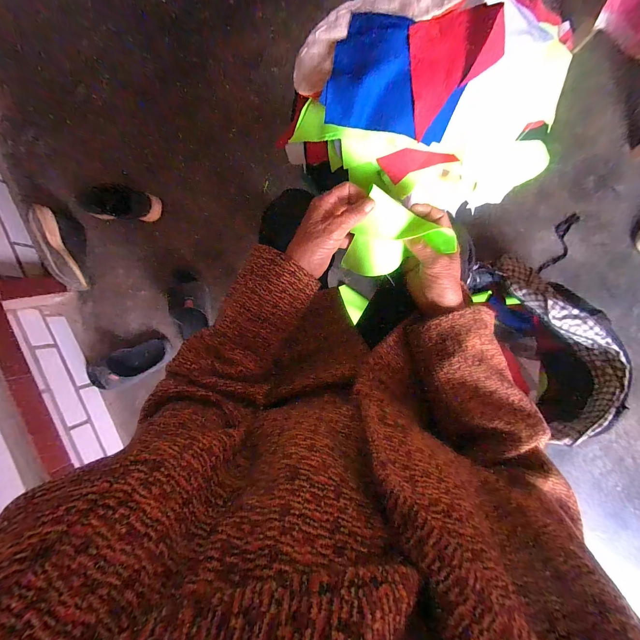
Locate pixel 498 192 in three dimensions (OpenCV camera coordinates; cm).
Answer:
(28.1, -20.0, 44.4)

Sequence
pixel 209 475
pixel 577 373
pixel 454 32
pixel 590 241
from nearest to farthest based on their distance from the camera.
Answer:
1. pixel 209 475
2. pixel 454 32
3. pixel 577 373
4. pixel 590 241

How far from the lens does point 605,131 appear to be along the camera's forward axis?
786 millimetres

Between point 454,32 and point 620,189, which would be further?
point 620,189

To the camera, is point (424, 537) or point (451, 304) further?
point (451, 304)

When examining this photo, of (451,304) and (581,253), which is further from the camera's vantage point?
(581,253)

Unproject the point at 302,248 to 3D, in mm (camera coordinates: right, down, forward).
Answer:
(-19, -78, 308)

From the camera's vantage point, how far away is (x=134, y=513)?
0.485 ft

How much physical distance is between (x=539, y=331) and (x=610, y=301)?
284mm

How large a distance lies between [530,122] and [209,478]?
1.710 feet

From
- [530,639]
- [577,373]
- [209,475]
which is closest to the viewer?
[530,639]

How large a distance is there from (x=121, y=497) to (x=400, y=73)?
46.0 centimetres

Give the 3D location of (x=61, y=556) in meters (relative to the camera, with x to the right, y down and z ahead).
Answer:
(-0.119, 0.108, 0.130)

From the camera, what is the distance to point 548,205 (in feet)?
2.569

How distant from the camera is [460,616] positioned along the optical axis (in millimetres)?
124

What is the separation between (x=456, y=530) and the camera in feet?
0.592

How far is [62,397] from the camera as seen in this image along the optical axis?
0.791 meters

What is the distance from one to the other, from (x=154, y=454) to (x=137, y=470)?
1.2 centimetres

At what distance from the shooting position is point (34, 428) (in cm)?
67.7

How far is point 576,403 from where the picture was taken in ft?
1.997

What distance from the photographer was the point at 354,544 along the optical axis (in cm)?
15.4

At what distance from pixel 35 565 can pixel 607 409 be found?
84.7cm

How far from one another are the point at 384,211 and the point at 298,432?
25.3 cm
